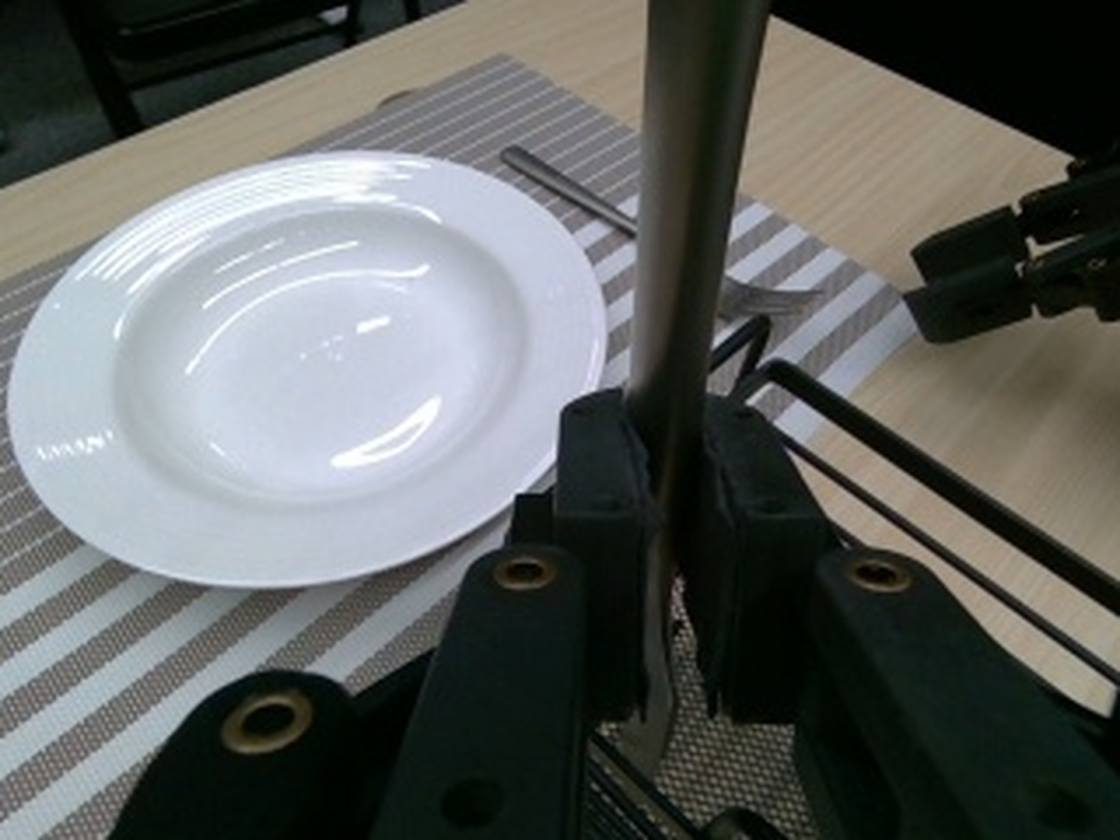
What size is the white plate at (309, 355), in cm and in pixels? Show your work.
Real size ≈ 20.5 cm
Opposite edges: (21, 467), (592, 276)
Size in the image = √((592 − 21)² + (467 − 276)²) = 602 px
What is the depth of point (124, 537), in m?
0.227
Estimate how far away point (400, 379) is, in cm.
30.2
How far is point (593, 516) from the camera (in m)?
0.076
